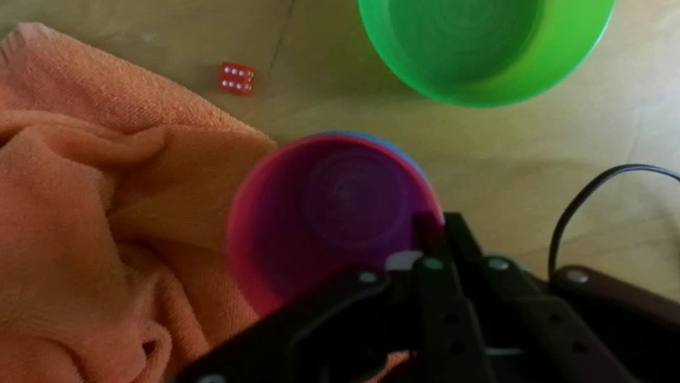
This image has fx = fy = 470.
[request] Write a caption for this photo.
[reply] A black robotic gripper reaches over a pink cup beside an orange towel.
[request] Is the small red die at <236, 78> further back in the scene than the spot at <321, 289>? Answer yes or no.
[reply] Yes.
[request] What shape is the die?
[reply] The die is a cube.
[request] distance from the small red die at <236, 78> to the pink cup at <282, 221>?
[reply] 99 mm.
[request] How far does the camera sit from the spot at <241, 113>?
[reply] 276 mm.
[request] Depth estimate for the pink cup at <282, 221>, please.
[reply] 204 mm.
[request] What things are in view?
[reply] Towel, die, cups, cord, gripper
